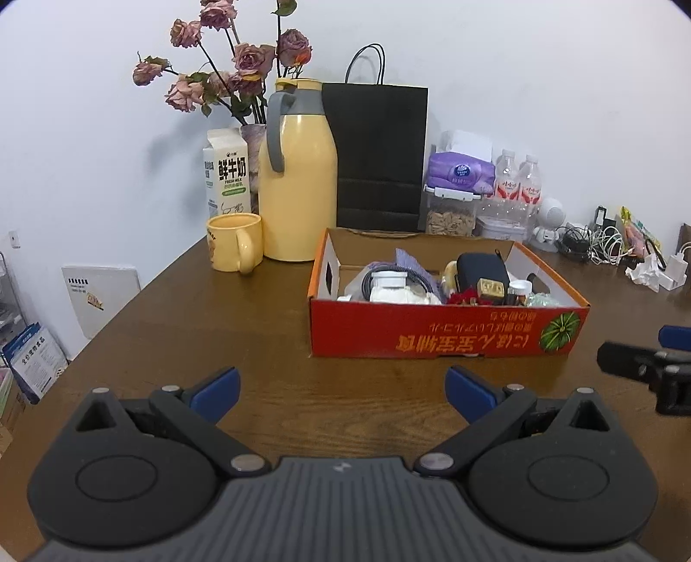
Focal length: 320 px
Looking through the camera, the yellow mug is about four hundred ninety millimetres away.
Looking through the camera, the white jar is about three hundred fifty-seven millimetres away.
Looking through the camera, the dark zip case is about three hundred eighty-eight millimetres away.
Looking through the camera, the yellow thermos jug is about four hundred ninety-three millimetres away.
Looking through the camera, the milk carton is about five hundred sixty-four millimetres away.
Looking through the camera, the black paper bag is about six hundred three millimetres away.
